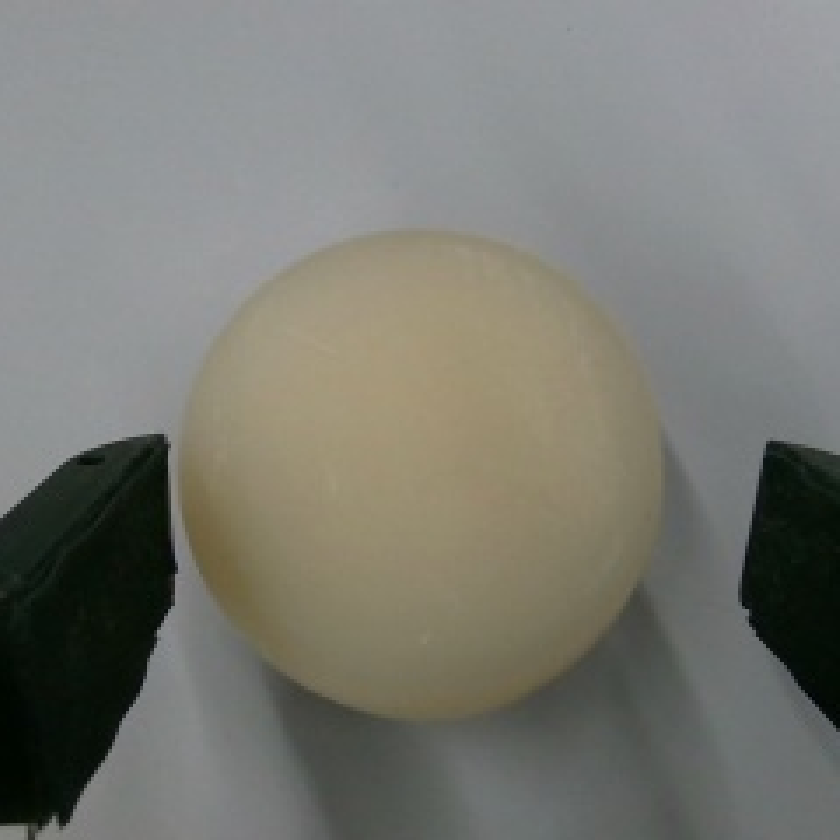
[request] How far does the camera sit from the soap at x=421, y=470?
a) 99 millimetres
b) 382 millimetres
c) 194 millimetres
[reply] a)
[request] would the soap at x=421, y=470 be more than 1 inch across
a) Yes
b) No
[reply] a)
